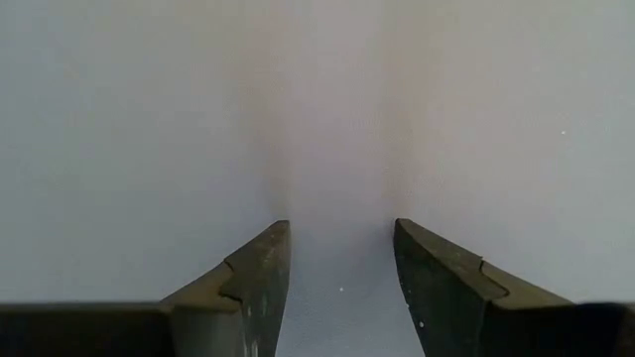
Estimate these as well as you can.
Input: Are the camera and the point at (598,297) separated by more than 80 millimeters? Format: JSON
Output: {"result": true}
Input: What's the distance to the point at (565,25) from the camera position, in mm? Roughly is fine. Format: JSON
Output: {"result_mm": 119}
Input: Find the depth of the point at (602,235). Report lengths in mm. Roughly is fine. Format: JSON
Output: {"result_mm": 115}
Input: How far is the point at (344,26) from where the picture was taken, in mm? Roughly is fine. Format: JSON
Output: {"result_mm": 124}
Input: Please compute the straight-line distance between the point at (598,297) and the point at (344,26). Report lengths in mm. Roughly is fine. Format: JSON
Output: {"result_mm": 136}
